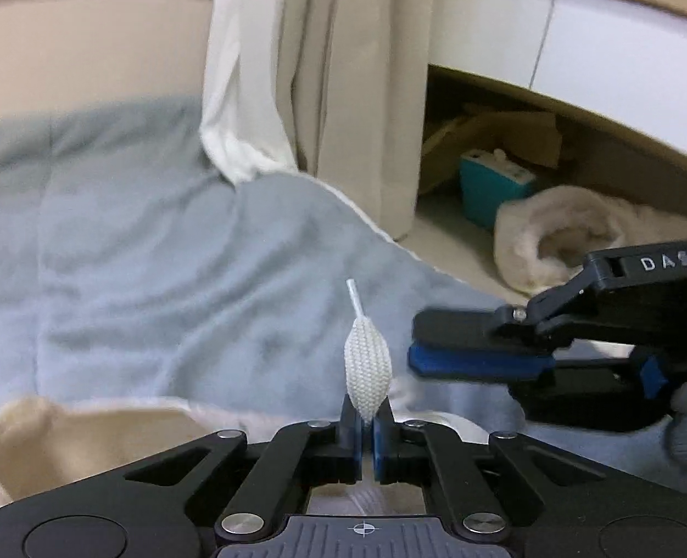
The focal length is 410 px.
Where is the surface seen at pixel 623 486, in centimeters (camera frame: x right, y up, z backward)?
(5.3, -3.9, -5.7)

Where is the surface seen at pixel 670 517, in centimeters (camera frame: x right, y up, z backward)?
(5.6, -4.1, -4.5)

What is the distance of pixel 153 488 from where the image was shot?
64 mm

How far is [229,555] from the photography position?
0.05 metres

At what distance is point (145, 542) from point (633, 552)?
7.6 cm

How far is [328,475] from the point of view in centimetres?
9.1

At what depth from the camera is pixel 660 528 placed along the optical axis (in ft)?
0.14

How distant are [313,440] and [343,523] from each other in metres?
0.04

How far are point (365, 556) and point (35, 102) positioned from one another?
0.90m

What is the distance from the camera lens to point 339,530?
0.183ft

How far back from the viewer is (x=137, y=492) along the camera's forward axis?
62 mm

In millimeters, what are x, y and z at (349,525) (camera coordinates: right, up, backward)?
(1, -39, -57)

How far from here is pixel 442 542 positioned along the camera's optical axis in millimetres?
52

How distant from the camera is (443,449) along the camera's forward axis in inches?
3.41

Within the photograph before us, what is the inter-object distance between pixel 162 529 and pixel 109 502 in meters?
0.01

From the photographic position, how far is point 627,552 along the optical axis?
0.133ft
